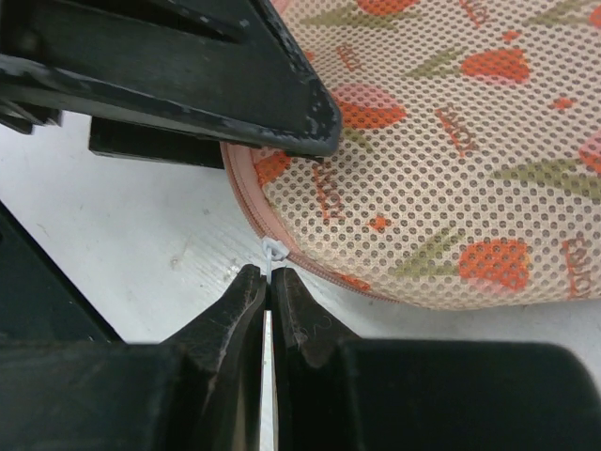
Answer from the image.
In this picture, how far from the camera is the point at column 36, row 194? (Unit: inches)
11.2
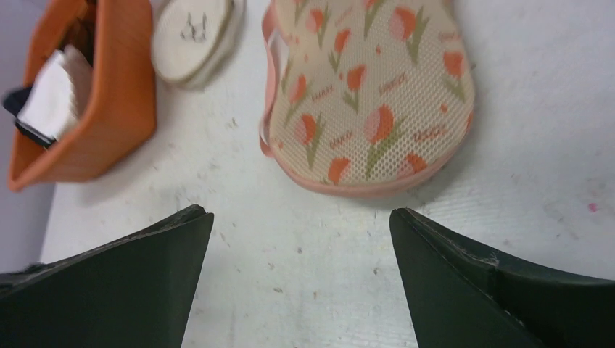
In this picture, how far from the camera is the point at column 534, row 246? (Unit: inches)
8.1
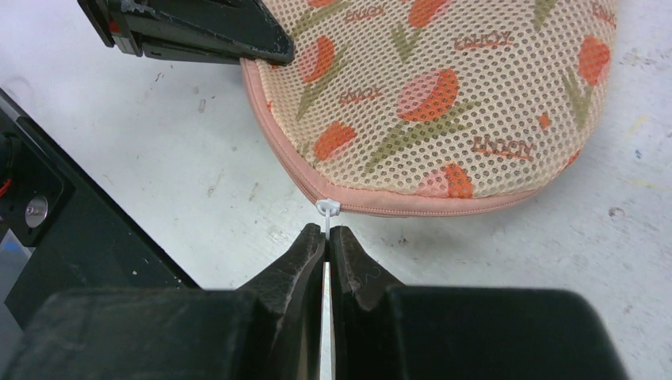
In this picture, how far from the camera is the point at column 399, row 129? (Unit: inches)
5.5
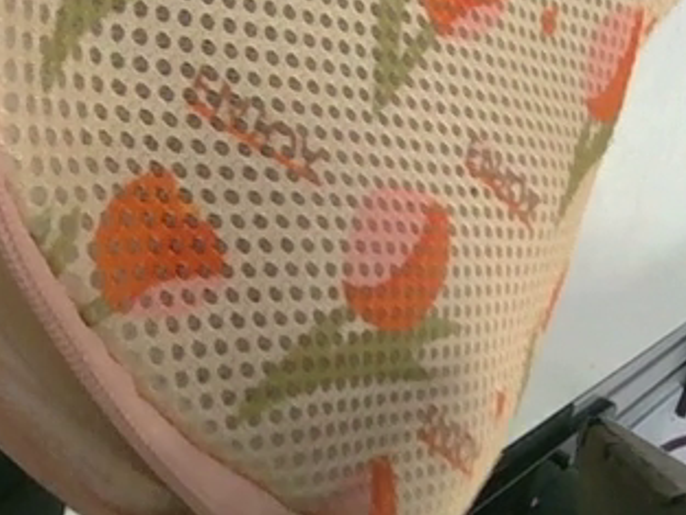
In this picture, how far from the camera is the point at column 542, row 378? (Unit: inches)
17.9
